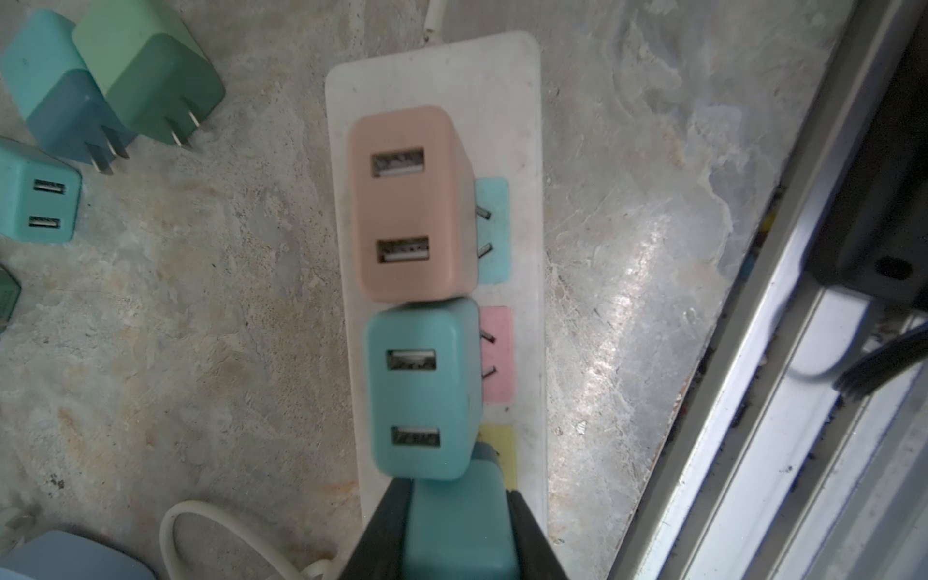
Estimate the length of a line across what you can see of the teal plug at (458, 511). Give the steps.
Actual span ≈ 2.3 cm
Edges: (408, 511), (509, 511)
Apparent span = 509 − 408 = 101 px
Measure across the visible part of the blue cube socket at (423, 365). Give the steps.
Actual span ≈ 4.0 cm
Edges: (420, 303), (430, 478)
Apparent span = √((430 − 420)² + (478 − 303)²) = 175 px
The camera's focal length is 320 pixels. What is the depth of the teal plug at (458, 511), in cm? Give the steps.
Distance = focal length × actual span ÷ apparent span = 320 × 2.3 ÷ 101 = 7.3 cm
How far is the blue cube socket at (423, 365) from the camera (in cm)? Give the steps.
Distance = focal length × actual span ÷ apparent span = 320 × 4.0 ÷ 175 = 7.3 cm
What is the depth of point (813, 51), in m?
0.118
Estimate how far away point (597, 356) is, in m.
0.143
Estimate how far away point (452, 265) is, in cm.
7.3
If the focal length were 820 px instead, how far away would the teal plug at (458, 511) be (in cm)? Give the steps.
Distance = focal length × actual span ÷ apparent span = 820 × 2.3 ÷ 101 = 18.7 cm
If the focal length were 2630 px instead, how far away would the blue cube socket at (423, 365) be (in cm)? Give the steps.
Distance = focal length × actual span ÷ apparent span = 2630 × 4.0 ÷ 175 = 60.1 cm
